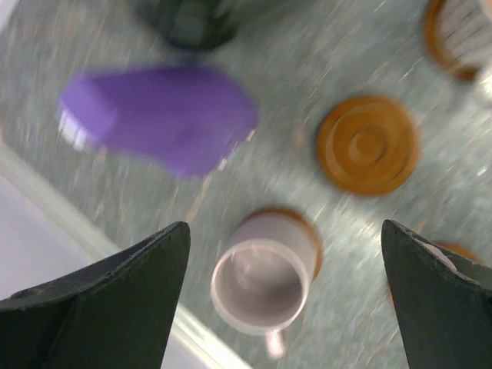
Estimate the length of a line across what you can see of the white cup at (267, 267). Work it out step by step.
True size ≈ 14.0 cm
Edge pixels: (240, 331), (292, 212)
Size in pixels = √((292 - 240)² + (331 - 212)²) = 130 px
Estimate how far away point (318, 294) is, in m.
0.404
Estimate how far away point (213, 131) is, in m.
0.298
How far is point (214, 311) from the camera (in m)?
0.428
